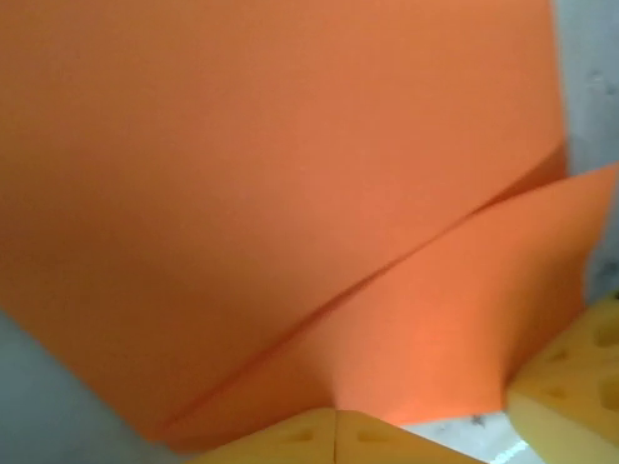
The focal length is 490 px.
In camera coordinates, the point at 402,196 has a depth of 8.8 cm.
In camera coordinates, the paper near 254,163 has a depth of 7.2 cm.
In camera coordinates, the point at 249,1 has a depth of 6.6 cm.
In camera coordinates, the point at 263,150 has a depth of 7.2 cm.
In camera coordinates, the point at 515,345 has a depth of 11.6 cm.
